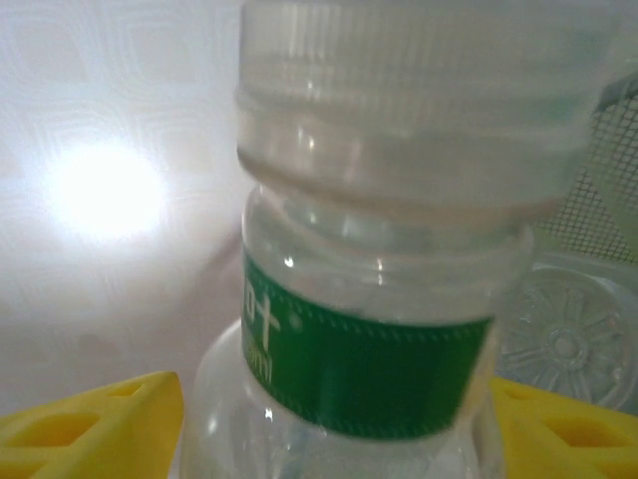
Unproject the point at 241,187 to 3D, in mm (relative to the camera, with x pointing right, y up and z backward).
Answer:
(-44, 32, -225)

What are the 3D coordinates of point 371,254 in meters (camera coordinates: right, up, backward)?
(0.024, -0.006, -0.181)

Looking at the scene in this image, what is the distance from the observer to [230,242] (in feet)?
0.804

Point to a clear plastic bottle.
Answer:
(369, 329)

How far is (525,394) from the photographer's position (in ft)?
0.258

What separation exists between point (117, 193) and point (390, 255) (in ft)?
0.494

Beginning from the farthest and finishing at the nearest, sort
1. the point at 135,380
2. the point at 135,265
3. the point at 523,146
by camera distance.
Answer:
1. the point at 135,265
2. the point at 523,146
3. the point at 135,380

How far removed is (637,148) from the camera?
14.6 centimetres

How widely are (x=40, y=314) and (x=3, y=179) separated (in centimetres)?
9.6

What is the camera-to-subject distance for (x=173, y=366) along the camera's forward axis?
0.300m

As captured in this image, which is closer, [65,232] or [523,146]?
[523,146]

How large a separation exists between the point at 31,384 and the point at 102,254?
0.136m

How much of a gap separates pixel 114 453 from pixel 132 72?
0.172m

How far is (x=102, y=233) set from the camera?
22.5cm

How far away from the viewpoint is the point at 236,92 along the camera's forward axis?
0.196m

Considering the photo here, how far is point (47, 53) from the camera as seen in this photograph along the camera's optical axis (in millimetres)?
171

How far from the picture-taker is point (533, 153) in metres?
0.175

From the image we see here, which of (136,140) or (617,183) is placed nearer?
(617,183)
